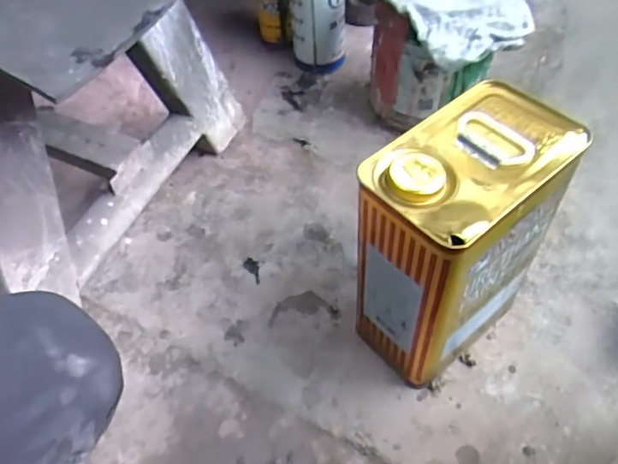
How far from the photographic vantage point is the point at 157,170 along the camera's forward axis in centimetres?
65.5

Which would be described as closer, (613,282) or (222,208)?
(613,282)

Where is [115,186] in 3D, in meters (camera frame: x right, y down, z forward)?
(-0.219, -0.052, 0.610)

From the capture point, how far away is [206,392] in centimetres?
57.8

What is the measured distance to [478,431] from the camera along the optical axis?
527mm

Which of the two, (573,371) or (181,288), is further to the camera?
(181,288)

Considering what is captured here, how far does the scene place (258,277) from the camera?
65.1cm

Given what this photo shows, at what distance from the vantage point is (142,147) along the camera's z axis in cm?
63.7

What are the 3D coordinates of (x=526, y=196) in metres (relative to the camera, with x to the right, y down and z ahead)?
(0.154, -0.025, 0.382)

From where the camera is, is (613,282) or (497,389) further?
(613,282)

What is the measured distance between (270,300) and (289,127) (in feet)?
0.924

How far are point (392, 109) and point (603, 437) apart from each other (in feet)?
1.515

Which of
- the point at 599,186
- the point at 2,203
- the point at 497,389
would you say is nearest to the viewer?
the point at 2,203

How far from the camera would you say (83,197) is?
0.766 m

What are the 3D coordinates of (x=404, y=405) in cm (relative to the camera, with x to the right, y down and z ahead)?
(9.7, 17.6, 54.8)

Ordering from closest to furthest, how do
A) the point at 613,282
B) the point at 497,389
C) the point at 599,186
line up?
the point at 497,389
the point at 613,282
the point at 599,186

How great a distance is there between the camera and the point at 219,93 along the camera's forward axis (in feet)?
2.354

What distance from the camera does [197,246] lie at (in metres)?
0.683

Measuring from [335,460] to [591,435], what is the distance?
0.247m

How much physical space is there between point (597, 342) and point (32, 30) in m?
0.600

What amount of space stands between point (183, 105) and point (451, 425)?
18.77 inches

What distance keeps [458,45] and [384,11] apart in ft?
0.335

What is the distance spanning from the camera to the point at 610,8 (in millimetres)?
942
